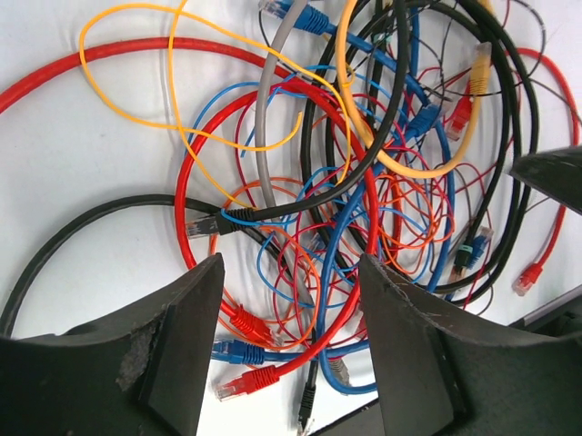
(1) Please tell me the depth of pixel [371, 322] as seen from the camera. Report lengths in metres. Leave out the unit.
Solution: 0.129
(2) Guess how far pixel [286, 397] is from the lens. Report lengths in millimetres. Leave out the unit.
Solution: 267
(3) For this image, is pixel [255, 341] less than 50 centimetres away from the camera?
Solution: Yes.
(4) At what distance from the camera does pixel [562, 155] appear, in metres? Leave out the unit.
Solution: 0.216
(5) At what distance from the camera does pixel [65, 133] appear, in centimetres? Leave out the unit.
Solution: 18.0
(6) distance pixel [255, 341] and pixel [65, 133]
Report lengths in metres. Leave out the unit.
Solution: 0.165
